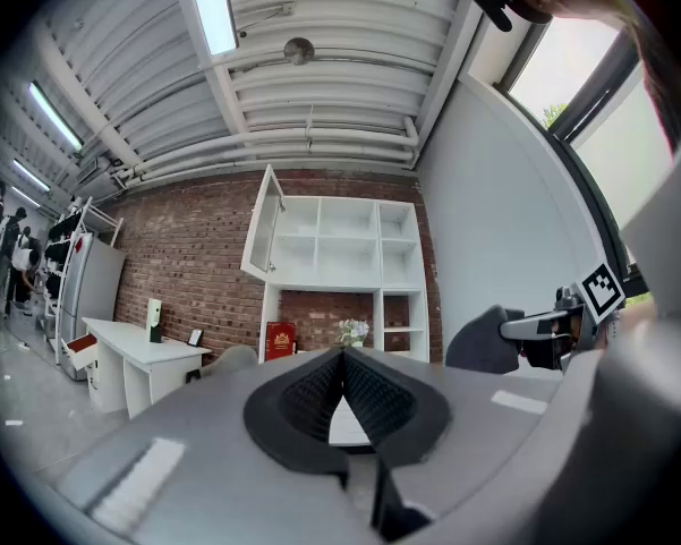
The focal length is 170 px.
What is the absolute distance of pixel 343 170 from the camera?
165.5 cm

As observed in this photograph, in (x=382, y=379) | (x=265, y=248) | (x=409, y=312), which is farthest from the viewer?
(x=409, y=312)

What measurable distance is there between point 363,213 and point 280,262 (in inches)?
29.34

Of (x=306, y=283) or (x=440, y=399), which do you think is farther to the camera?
(x=306, y=283)

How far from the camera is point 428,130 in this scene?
4.019 feet

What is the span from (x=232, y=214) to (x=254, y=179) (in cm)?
46.3

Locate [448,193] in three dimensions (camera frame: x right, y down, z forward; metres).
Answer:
(0.913, -0.671, 1.219)

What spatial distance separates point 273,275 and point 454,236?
1367mm

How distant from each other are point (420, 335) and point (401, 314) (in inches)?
11.19

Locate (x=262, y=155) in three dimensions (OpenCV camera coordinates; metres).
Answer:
(-0.809, -1.190, 1.454)

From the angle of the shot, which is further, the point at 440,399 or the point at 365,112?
the point at 365,112

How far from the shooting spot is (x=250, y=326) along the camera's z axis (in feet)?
3.88

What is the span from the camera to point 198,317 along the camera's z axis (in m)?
1.16

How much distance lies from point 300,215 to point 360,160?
2.886 feet

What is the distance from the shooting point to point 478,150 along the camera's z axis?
821 millimetres

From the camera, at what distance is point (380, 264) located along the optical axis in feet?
3.47

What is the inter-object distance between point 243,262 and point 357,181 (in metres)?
1.42

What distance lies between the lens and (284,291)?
127.7 centimetres

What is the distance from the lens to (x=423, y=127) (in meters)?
1.20

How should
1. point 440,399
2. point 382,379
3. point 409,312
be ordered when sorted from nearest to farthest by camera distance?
point 440,399 < point 382,379 < point 409,312

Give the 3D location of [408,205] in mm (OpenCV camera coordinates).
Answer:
(527, -519, 1216)

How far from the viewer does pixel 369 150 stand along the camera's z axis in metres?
1.38

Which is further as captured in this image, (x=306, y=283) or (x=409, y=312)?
(x=409, y=312)
